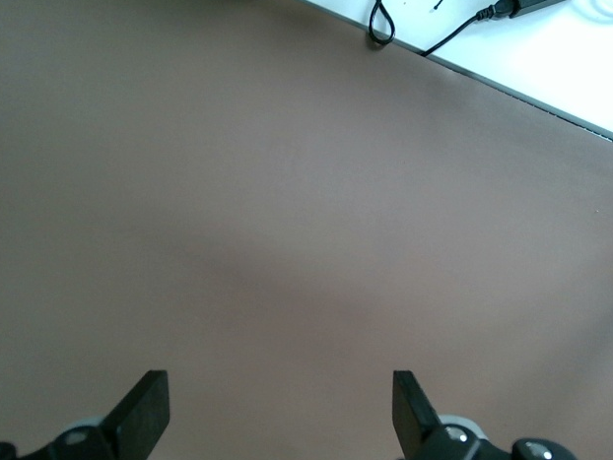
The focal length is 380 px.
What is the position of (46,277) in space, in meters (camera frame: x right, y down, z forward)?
(-0.393, 0.072, 0.572)

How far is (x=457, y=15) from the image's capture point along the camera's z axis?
559 millimetres

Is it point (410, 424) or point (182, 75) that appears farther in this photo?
point (182, 75)

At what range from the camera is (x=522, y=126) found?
562mm

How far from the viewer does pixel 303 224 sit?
1.861ft

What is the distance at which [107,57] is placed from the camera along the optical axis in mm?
556

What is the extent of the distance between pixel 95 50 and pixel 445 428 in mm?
651

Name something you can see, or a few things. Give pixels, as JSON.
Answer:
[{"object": "cable", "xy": [381, 23]}]

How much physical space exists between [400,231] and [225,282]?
0.272m

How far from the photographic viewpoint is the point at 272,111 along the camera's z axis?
22.04 inches

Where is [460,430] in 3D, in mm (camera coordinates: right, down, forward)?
(42, 54, 102)

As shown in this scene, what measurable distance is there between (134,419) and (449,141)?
0.550m

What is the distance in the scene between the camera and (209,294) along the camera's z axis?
57.3 centimetres

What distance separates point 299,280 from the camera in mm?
571

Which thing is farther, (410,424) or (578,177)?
(578,177)

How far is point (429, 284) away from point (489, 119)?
0.849 feet

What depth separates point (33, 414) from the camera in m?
0.581
